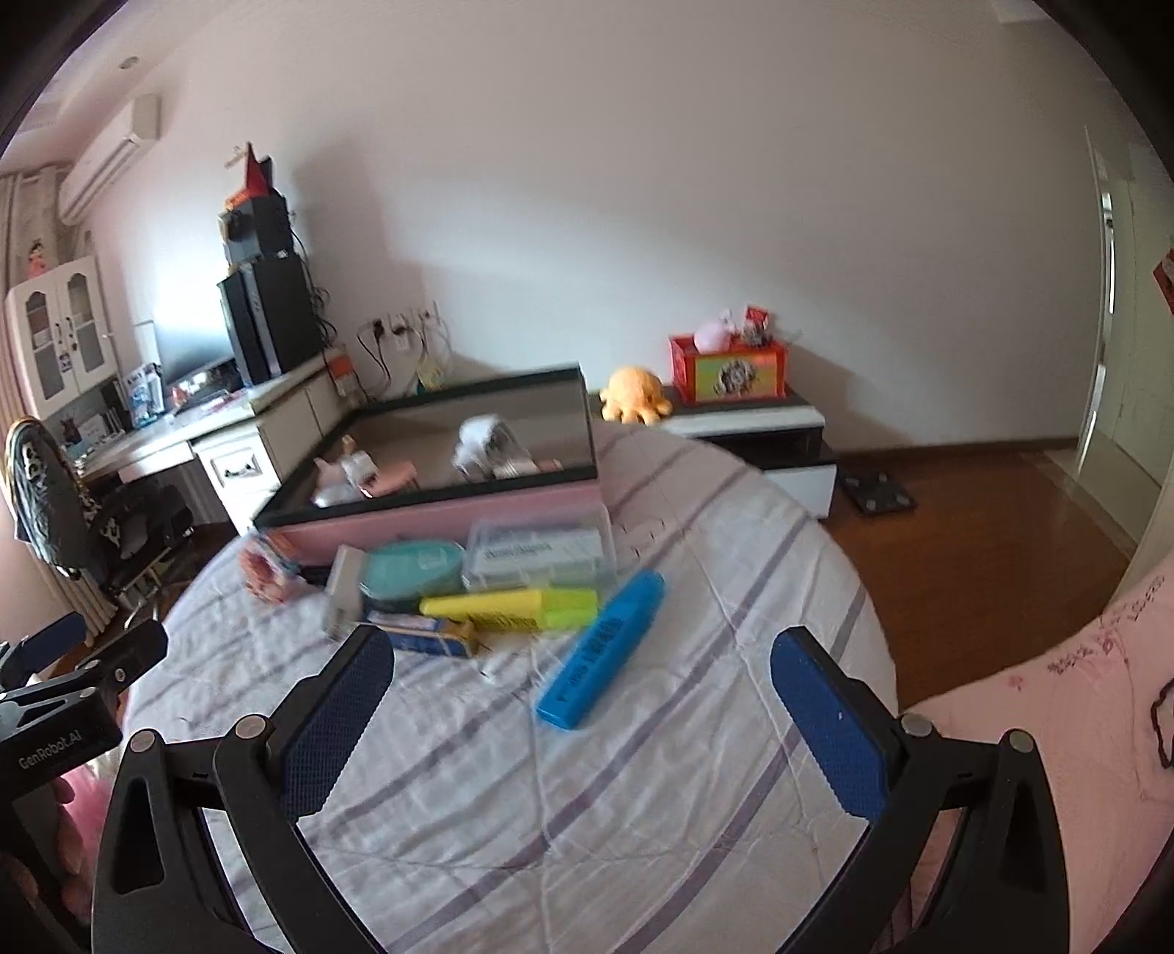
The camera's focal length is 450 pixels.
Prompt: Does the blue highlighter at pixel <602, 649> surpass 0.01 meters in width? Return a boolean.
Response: True

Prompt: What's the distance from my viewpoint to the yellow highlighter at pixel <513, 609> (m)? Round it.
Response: 0.24 meters.

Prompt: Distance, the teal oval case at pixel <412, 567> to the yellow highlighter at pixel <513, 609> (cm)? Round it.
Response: 8 centimeters.

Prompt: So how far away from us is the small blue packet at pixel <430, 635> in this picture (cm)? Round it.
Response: 24 centimeters.

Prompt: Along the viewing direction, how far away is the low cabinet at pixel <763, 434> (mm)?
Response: 1144 millimeters.

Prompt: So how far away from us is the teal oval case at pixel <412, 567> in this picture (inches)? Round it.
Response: 11 inches.

